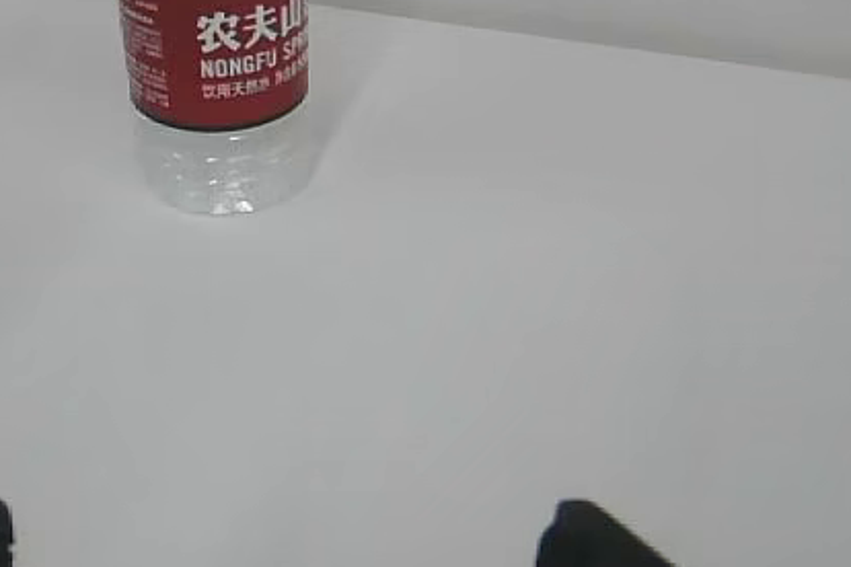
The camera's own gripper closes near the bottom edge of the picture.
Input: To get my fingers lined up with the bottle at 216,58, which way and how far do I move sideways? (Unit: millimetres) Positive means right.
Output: -12
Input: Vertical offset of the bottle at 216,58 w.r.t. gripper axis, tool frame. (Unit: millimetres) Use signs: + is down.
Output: -20
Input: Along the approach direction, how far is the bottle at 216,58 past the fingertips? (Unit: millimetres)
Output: 222
